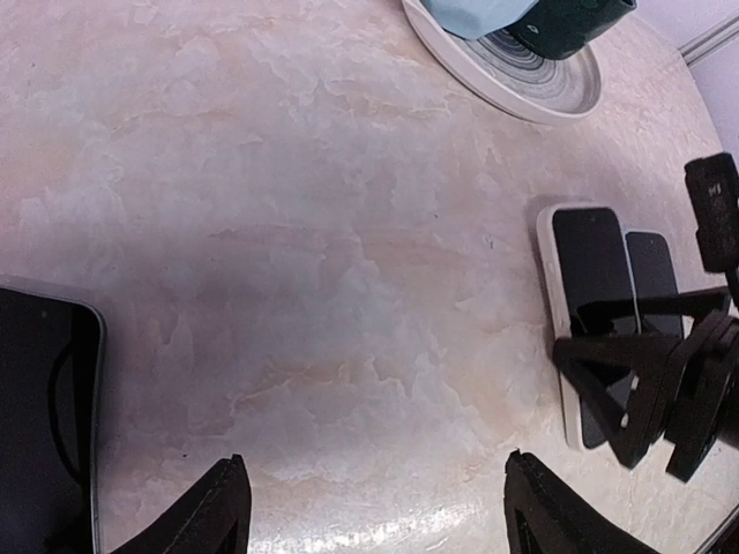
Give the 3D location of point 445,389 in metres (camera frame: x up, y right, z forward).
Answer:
(-0.054, 0.036, 0.191)

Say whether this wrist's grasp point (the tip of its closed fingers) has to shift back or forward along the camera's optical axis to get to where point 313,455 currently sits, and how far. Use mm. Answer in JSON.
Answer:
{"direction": "forward", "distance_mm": 69}

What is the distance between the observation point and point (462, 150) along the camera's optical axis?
0.753 ft

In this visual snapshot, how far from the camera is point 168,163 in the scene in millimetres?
168

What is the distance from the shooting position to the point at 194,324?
158 millimetres

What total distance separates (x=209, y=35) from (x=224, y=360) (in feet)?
0.577

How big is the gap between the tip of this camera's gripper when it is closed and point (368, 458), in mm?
82

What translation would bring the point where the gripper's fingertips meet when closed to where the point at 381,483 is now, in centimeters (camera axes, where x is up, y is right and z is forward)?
(-4.3, 0.4, 7.5)

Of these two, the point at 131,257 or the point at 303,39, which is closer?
the point at 131,257

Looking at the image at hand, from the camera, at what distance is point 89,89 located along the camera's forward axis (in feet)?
0.521

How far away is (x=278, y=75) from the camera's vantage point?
0.199 meters

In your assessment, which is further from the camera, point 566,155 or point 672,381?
point 566,155

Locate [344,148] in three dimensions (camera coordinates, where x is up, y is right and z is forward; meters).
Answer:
(0.066, -0.013, 0.202)

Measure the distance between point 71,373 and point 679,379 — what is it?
0.244 m

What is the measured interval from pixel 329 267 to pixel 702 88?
0.814 meters

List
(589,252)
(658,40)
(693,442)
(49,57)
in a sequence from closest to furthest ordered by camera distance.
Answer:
(693,442)
(49,57)
(589,252)
(658,40)

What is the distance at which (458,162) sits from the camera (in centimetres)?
22.7

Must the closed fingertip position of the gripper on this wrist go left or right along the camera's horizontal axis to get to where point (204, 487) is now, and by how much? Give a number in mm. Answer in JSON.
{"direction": "left", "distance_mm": 37}

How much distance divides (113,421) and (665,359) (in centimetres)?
22.9

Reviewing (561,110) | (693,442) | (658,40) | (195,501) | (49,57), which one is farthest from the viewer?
(658,40)

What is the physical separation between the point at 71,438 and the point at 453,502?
175 mm

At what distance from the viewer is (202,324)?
0.523 feet

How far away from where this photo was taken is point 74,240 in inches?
5.71

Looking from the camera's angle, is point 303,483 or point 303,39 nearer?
point 303,483

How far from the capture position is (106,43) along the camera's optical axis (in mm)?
166

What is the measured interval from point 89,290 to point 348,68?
179 mm

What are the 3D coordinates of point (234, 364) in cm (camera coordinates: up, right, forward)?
(-3.6, -5.6, 16.0)
